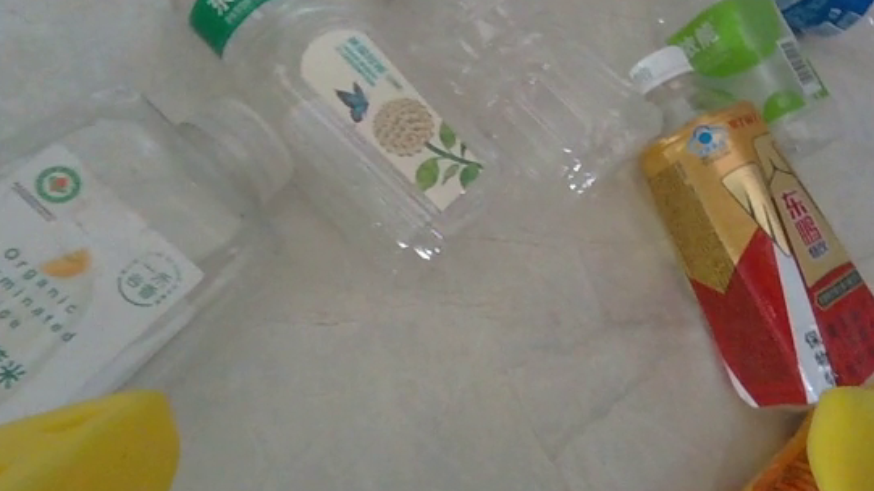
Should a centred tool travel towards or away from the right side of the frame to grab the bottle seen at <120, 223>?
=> away from
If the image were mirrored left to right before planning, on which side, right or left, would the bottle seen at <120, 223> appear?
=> right
